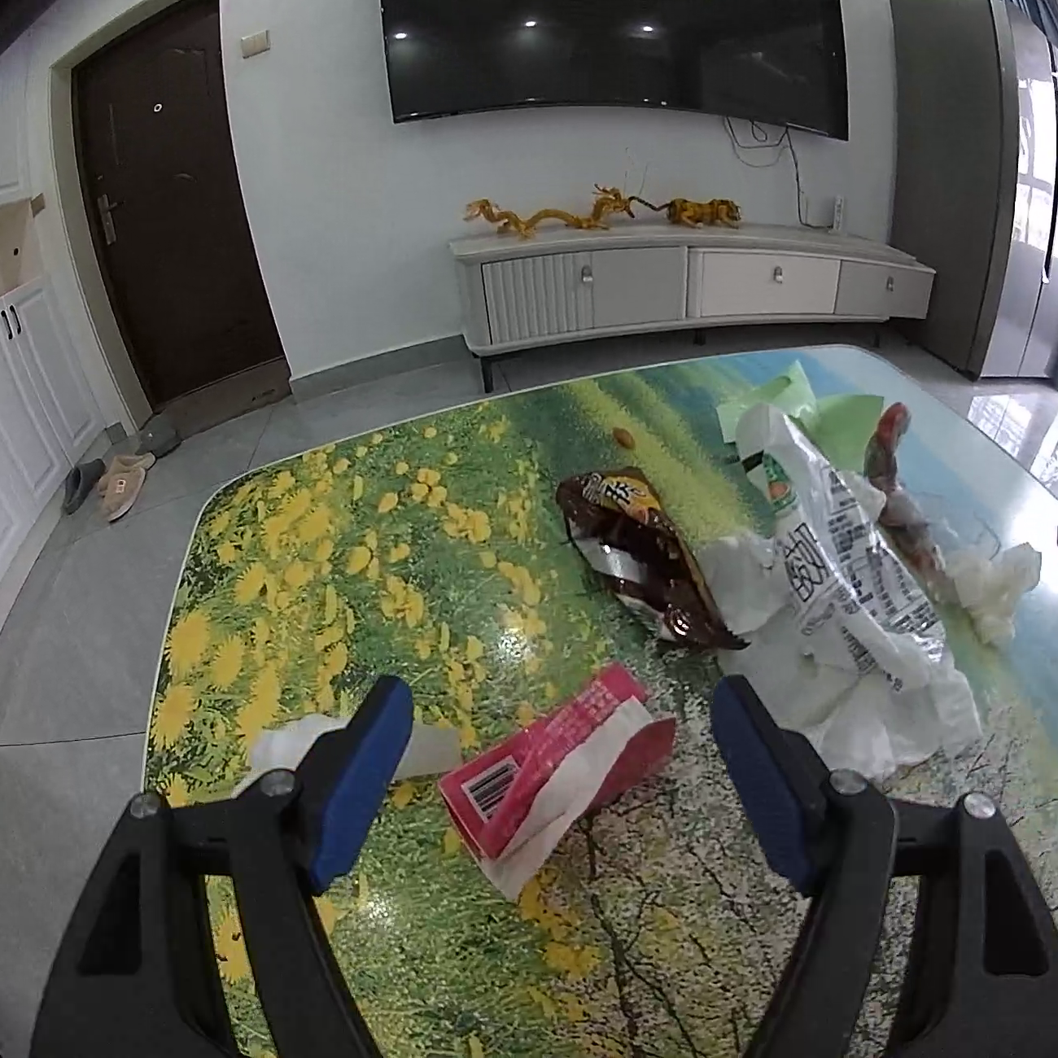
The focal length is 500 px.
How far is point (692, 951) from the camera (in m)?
0.11
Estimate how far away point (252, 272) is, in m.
1.56
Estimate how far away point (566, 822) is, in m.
0.12
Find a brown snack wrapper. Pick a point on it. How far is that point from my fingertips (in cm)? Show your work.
Where the fingertips would meet: pixel (561, 679), depth ≈ 13.1 cm
Brown snack wrapper: pixel (617, 519), depth ≈ 21.2 cm
Ahead = object depth − fingertip depth = 21.2 − 13.1 = 8.1 cm
Right of the fingertips ≈ 2.3 cm
Down from the fingertips ≈ -4.7 cm
Total distance = √(ahead² + right² + down²) = √(8.1² + 2.3² + (-4.7)²) = 9.6 cm
